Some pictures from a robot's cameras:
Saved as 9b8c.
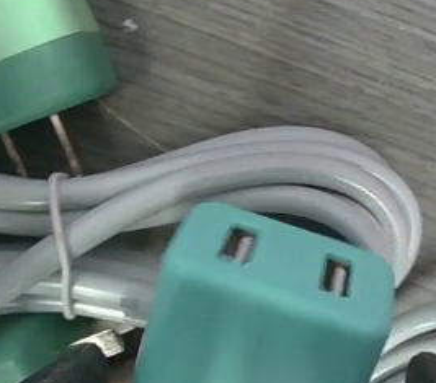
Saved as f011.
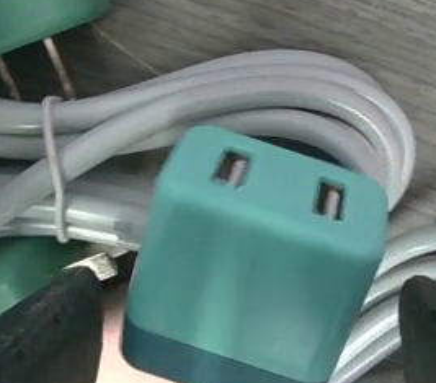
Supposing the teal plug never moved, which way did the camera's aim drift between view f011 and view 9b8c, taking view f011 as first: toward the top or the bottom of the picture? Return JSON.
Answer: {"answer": "the top"}
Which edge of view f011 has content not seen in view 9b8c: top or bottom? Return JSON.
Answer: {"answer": "bottom"}
